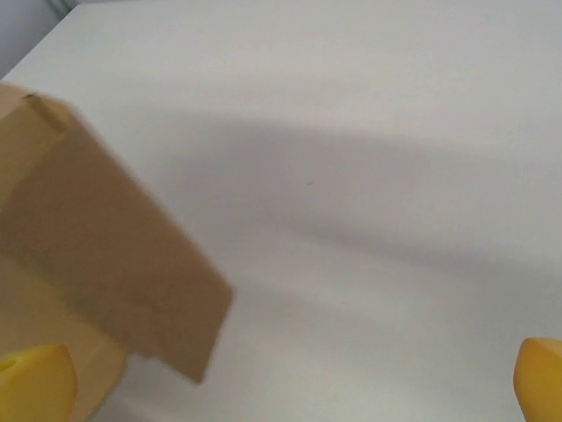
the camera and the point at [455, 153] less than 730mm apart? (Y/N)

Y

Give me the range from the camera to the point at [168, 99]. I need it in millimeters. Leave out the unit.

512

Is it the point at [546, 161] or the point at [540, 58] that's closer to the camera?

point at [546, 161]

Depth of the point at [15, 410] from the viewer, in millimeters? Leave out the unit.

78

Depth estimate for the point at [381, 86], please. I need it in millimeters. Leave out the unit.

422

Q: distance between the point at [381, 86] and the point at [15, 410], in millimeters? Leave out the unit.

403

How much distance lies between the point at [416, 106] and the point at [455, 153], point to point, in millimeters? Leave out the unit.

66

